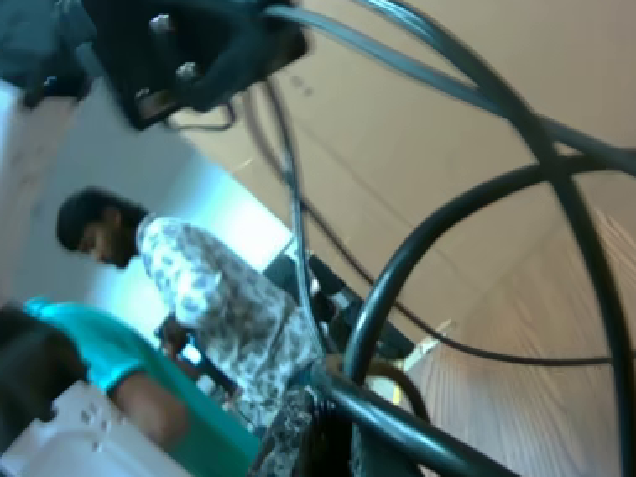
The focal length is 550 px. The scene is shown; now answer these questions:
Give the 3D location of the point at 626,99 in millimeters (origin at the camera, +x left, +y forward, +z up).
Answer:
(-466, 784, 209)

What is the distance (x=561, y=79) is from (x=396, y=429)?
84.4cm

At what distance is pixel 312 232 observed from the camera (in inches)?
36.11

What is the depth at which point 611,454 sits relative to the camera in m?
0.437

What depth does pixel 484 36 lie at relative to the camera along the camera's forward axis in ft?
2.590

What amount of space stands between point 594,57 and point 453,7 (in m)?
0.223

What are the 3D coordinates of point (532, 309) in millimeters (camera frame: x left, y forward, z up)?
(-294, 731, -97)

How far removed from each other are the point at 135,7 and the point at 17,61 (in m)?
0.121

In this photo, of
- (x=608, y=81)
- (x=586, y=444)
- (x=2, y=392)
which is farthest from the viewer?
(x=608, y=81)

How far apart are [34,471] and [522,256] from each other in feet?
2.396

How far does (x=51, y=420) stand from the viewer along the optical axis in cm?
39.2

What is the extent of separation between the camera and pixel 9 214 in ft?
1.186

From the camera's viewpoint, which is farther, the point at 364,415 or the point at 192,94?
the point at 192,94

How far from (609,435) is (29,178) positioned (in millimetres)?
490

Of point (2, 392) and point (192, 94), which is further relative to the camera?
point (2, 392)

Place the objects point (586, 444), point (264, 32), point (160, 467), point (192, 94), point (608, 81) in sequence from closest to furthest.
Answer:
point (264, 32) < point (192, 94) < point (160, 467) < point (586, 444) < point (608, 81)

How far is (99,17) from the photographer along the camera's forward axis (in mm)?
230

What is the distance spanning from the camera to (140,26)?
0.765 ft

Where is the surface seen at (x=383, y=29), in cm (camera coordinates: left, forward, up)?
(-10.0, 80.4, 31.6)

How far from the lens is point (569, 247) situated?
0.767 m

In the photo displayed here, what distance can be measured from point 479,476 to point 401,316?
2.899ft

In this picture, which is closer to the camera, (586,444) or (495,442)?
(586,444)

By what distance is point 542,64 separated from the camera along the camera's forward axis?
0.788 metres
